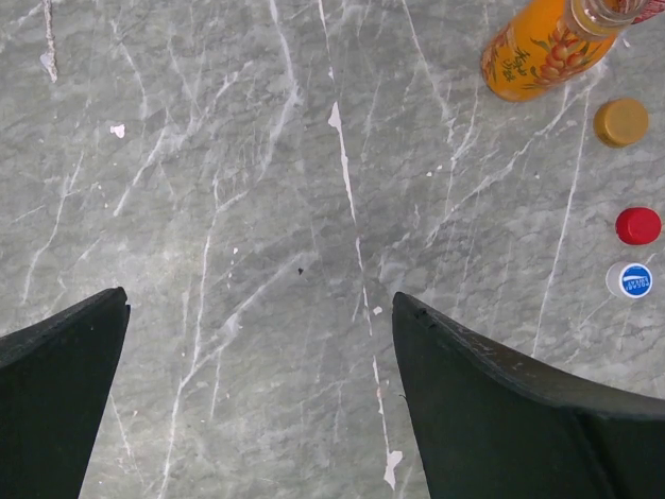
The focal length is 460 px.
Should a rope on the red cap at x=640, y=225 be pulled leftwards to centre it in the frame?
A. no
B. yes
B
Would a sideways shift to the camera's left take the gripper away from or toward the red cap at x=640, y=225?
A. toward
B. away from
B
Compared with the bottle at x=558, y=36, does the red cap at x=640, y=225 have more room between it and the photo's bottom edge?
A. yes
B. no
B
Taking image rows numbered from the top, is the row of the bottle at x=558, y=36 minus the row of the red cap at x=640, y=225 negative or positive?
A. positive
B. negative
B
